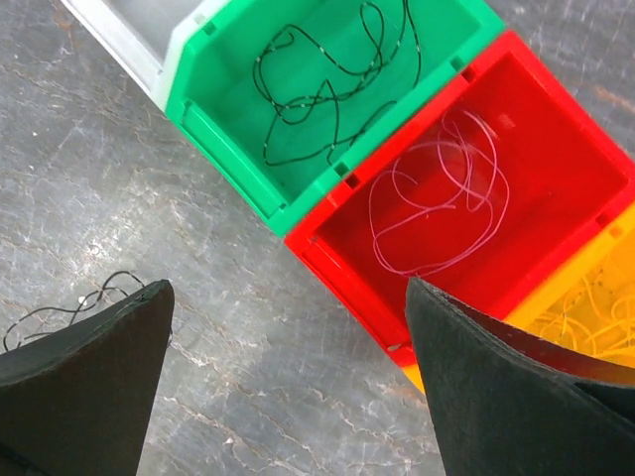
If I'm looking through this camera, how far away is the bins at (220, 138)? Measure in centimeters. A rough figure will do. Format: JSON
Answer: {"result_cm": 28}
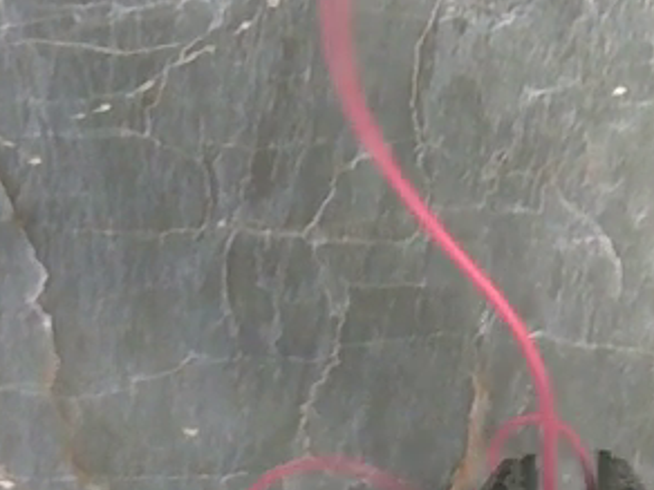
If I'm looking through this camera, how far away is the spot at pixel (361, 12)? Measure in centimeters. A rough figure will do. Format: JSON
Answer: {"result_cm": 16}
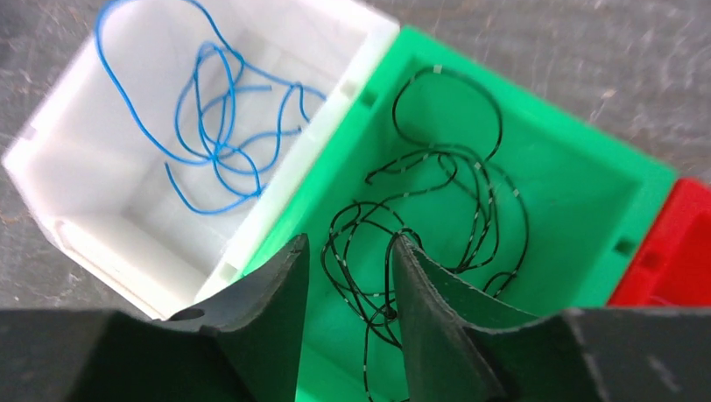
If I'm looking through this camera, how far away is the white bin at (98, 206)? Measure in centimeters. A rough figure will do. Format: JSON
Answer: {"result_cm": 22}
